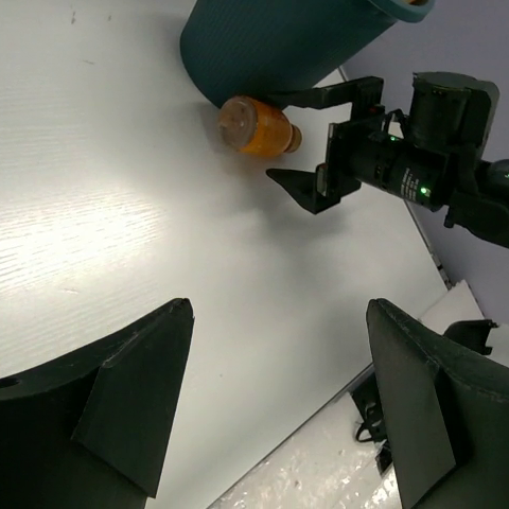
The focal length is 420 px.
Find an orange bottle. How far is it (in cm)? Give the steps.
Location: (255, 127)
Edge pixels: (250, 153), (269, 105)
Apparent size = √((269 - 250)² + (153 - 105)²) = 52 px
Real size ≈ 6.1 cm
Depth = focal length · real size / apparent size = 420 · 6.1 / 52 = 49.3 cm
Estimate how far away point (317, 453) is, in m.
0.46
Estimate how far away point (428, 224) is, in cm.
79.1
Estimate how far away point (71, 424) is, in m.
0.07
